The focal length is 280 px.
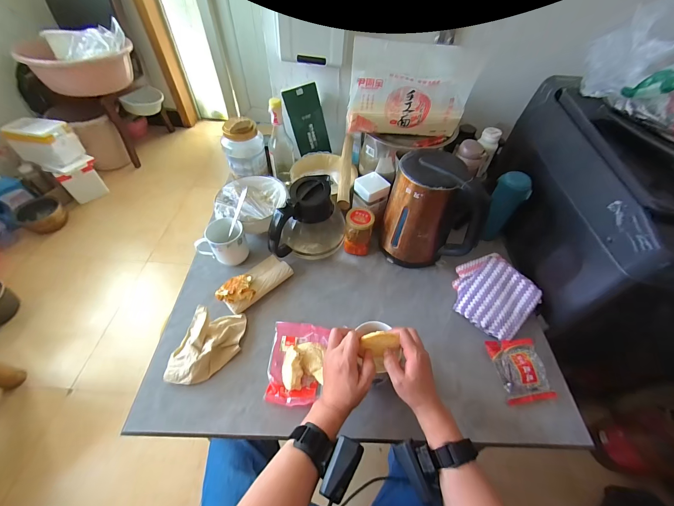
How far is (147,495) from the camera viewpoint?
0.846 metres

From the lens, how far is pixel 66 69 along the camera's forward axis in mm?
1467

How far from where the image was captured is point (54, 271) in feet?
4.406

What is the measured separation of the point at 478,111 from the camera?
0.855 meters

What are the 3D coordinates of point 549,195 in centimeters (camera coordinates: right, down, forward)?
(46.1, -12.4, 61.7)

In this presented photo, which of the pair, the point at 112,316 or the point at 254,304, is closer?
the point at 254,304

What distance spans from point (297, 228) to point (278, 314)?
192 millimetres

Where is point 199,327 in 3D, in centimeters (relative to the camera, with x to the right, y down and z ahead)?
(-26.0, 14.2, 53.8)

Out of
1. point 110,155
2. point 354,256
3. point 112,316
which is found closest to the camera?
point 354,256

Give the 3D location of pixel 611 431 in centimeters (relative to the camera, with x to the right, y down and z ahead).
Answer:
(86.4, 56.2, 89.4)

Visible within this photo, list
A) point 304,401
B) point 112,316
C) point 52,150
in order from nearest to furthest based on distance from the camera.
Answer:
point 304,401
point 112,316
point 52,150

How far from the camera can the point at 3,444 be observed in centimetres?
90.9

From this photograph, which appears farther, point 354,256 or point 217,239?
point 354,256

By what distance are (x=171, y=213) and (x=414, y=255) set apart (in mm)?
1470

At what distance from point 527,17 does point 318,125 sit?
57.4 cm

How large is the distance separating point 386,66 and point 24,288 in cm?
174.3

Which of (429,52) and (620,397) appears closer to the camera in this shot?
(429,52)

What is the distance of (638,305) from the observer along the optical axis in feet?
2.725

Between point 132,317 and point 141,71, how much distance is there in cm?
156.4

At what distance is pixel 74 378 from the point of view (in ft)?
3.410

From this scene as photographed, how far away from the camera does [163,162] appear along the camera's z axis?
1.958 m

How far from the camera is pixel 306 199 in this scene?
0.598m

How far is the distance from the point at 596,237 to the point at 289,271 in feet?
1.911
